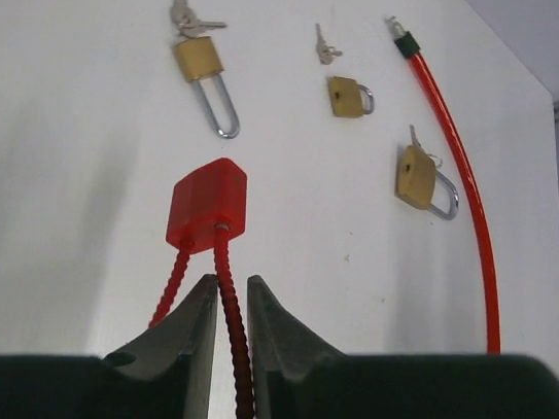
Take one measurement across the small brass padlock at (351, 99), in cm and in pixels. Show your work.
Actual size ≈ 3.7 cm
Endpoints: (351, 79), (351, 117)
Size in the image = 117 - 79 = 38 px
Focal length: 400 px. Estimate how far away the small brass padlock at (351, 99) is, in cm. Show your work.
Distance = focal length * actual size / size in the image = 400 * 3.7 / 38 = 38.9 cm
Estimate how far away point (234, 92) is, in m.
0.307
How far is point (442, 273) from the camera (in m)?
0.444
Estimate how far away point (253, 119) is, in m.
0.315
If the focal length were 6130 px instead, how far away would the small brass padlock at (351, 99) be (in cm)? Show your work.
Distance = focal length * actual size / size in the image = 6130 * 3.7 / 38 = 596.9 cm
